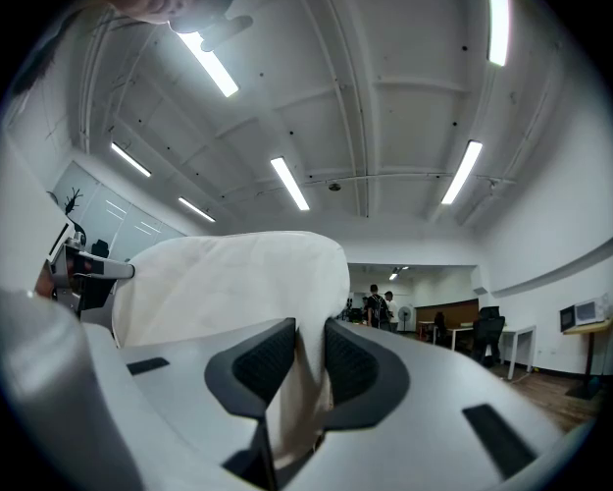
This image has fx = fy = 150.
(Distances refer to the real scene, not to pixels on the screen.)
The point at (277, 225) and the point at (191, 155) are 304 centimeters apart.
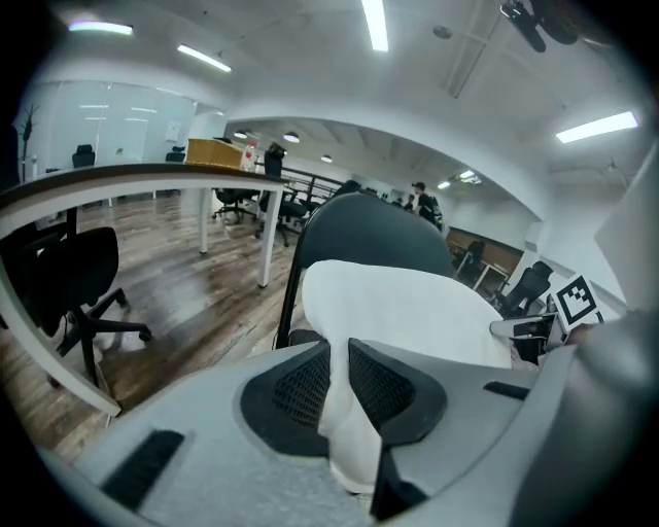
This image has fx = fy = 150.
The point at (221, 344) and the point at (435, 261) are 95 centimeters apart.
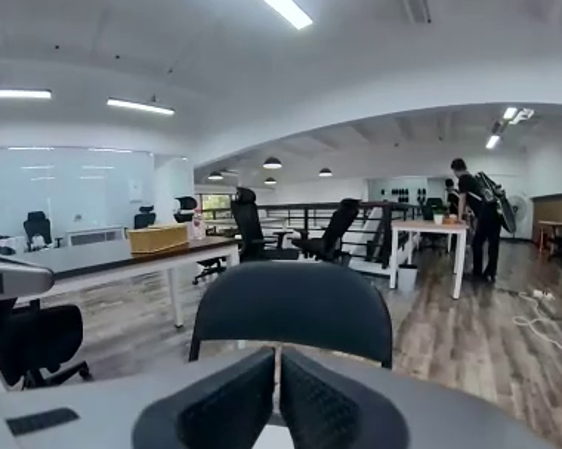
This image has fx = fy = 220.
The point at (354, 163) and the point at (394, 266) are 340 centimeters apart.
